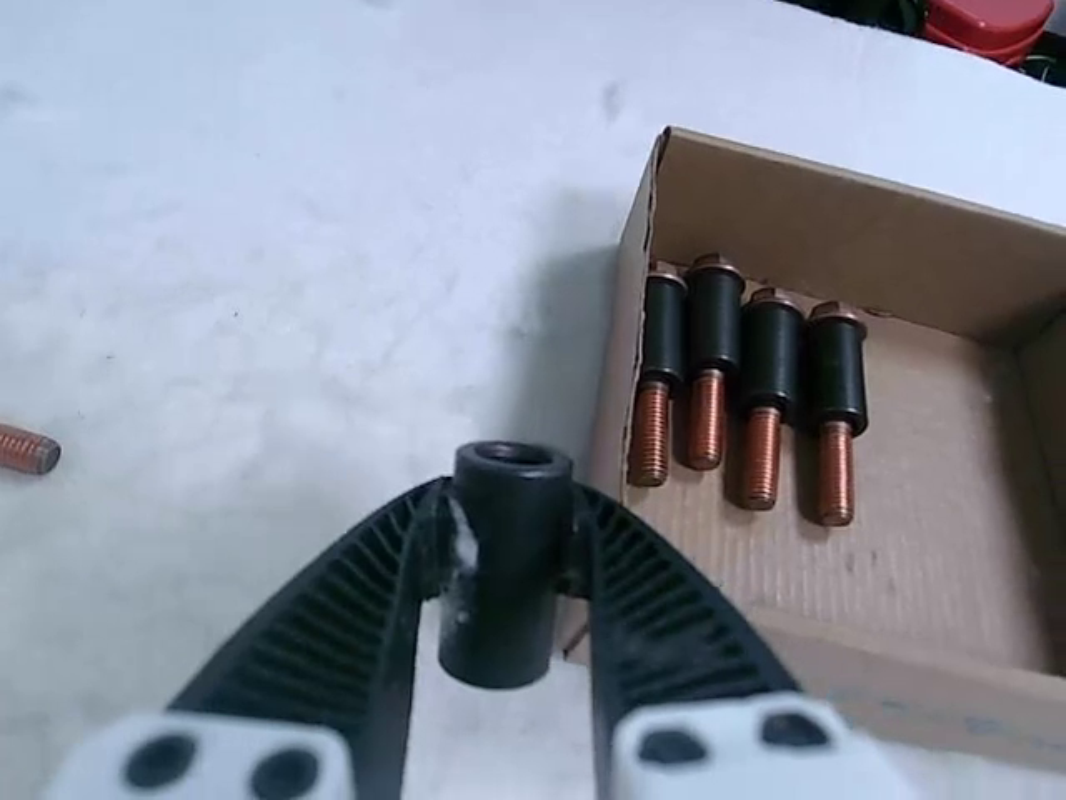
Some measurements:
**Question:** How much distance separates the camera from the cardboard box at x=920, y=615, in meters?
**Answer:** 0.208 meters.

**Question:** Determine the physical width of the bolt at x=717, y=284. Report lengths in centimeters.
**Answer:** 1.5 centimeters.

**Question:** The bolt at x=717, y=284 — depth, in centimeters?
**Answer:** 24.4 centimeters.

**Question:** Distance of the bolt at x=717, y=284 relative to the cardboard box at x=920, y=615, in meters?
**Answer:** 0.114 meters.

